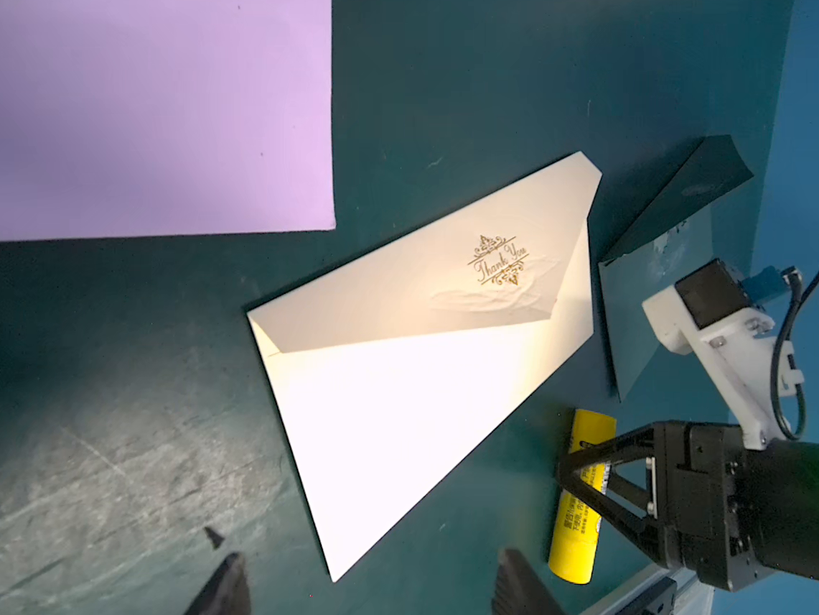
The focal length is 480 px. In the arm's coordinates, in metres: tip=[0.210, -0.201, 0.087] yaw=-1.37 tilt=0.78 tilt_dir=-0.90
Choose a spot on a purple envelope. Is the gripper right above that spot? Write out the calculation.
Purple envelope: pixel (11, 16)
Spot straight below the gripper: (217, 423)
Offset right in the image ≈ -0.043 m
Offset up in the image ≈ 0.102 m
Image right, in the arm's axes = (cos(yaw), sin(yaw)) = (cos(-1.37), sin(-1.37)) = (0.199, -0.980)
Image up, in the arm's axes = (-sin(yaw), cos(yaw)) = (0.980, 0.199)
Move = offset right × image right + offset up × image up = -0.043 × (0.199, -0.980) + 0.102 × (0.980, 0.199) = (0.091, 0.062) m
Target = tip + move = (0.210, -0.201) + (0.091, 0.062) = (0.301, -0.139) m
Distance to move = √(0.091² + 0.062²) = 0.110 m
Lined up (within 0.02 m)? 0.110 ≥ 0.02, so no
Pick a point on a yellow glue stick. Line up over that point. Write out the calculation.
Yellow glue stick: pixel (594, 429)
Spot straight below the gripper: (217, 423)
Offset right in the image ≈ 0.231 m
Offset up in the image ≈ -0.068 m
Image right, in the arm's axes = (cos(yaw), sin(yaw)) = (cos(-1.37), sin(-1.37)) = (0.199, -0.980)
Image up, in the arm's axes = (-sin(yaw), cos(yaw)) = (0.980, 0.199)
Move = offset right × image right + offset up × image up = 0.231 × (0.199, -0.980) + (-0.068) × (0.980, 0.199) = (-0.021, -0.240) m
Target = tip + move = (0.210, -0.201) + (-0.021, -0.240) = (0.189, -0.441) m
Distance to move = √((-0.021)² + (-0.240)²) = 0.241 m
Lined up before the move (within 0.02 m)? 0.241 ≥ 0.02, so no
